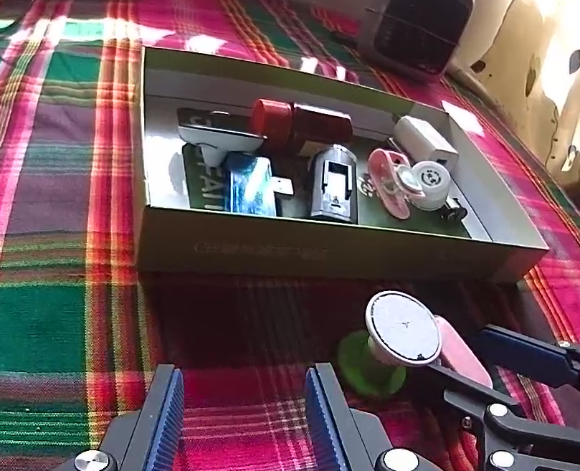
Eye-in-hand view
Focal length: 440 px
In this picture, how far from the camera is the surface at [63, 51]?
10.7 in

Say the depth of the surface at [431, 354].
6.2 in

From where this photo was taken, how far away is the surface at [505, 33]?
24.3 in

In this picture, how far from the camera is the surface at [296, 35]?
18.1 in

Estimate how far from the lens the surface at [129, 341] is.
5.9 in

